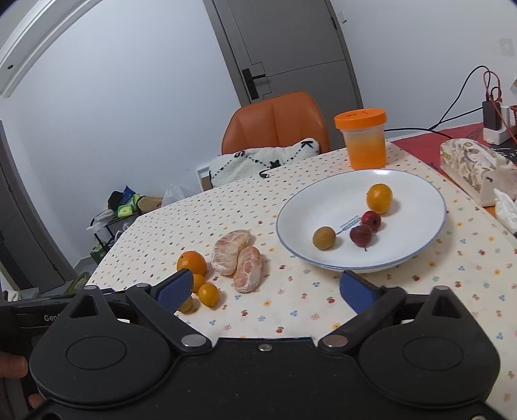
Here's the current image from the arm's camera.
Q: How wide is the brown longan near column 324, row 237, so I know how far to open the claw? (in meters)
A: 0.028 m or so.
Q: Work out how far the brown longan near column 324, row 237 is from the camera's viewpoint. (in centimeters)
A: I'd say 26.9 cm.
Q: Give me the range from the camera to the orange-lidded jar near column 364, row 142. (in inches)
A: Approximately 16.0 in.
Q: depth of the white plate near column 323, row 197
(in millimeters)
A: Roughly 351 mm from the viewpoint.
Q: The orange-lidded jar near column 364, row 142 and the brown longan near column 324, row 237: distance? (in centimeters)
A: approx 23.9 cm
